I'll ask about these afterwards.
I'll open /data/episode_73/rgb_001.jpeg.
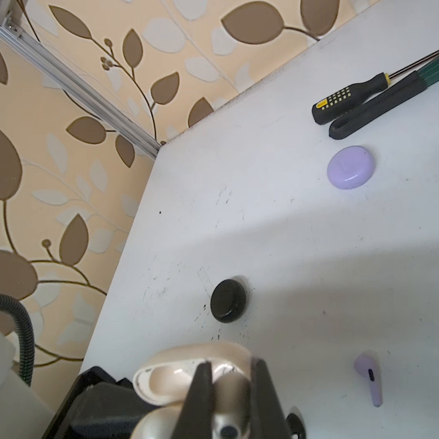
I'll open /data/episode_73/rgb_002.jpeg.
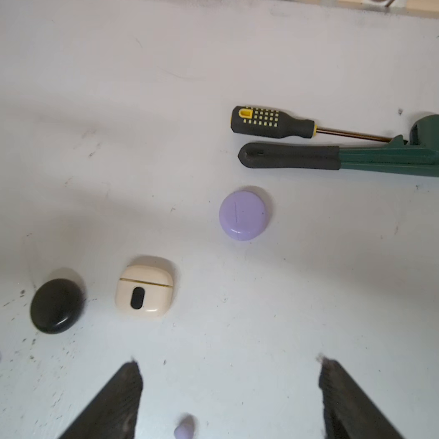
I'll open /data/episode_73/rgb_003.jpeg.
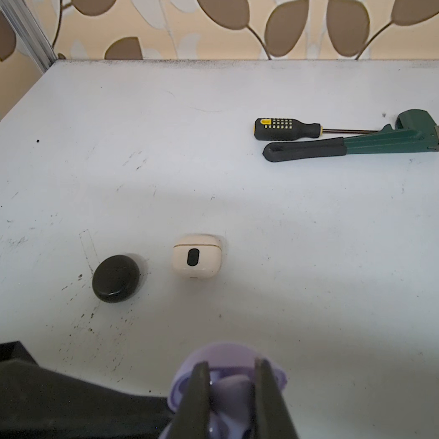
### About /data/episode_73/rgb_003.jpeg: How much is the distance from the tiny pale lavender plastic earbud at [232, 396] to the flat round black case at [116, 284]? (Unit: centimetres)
About 23.8 cm.

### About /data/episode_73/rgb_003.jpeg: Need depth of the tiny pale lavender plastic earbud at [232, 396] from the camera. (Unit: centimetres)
Its depth is about 8.7 cm.

